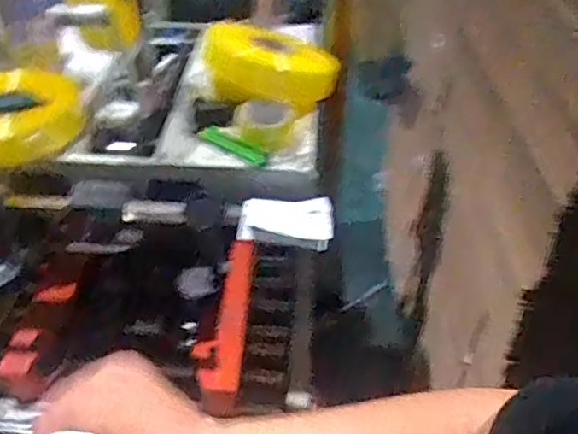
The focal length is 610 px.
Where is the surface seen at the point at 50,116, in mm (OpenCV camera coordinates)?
(-399, -168, 991)

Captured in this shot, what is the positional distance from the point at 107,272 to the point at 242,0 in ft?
2.269

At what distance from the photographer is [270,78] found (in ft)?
3.312

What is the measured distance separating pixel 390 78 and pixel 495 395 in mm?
904

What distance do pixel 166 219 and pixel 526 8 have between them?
0.646m

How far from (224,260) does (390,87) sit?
53.8 cm

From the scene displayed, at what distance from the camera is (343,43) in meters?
1.172

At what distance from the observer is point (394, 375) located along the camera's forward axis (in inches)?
65.20

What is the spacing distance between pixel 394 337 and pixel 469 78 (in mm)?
746

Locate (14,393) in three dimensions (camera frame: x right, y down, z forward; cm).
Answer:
(-52.7, 33.9, 113.1)

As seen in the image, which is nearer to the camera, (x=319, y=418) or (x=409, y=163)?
(x=319, y=418)

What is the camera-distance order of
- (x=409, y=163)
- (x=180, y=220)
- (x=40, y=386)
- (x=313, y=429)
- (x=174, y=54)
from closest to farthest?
(x=313, y=429) < (x=180, y=220) < (x=40, y=386) < (x=174, y=54) < (x=409, y=163)

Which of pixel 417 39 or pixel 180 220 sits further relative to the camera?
pixel 417 39

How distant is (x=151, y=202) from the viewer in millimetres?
939

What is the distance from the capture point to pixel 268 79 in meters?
1.013

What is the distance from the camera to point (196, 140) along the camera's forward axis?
0.980 m

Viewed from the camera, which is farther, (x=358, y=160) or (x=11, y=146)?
(x=358, y=160)

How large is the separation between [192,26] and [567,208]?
87.1 centimetres

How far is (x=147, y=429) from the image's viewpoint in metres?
0.422

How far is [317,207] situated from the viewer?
37.23 inches

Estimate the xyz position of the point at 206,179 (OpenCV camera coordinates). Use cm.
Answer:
(-13.0, -5.8, 95.0)

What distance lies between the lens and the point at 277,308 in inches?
51.13

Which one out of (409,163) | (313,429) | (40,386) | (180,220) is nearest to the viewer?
(313,429)
